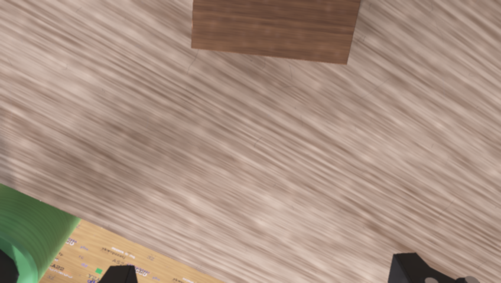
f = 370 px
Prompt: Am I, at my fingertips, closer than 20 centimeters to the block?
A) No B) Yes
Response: B

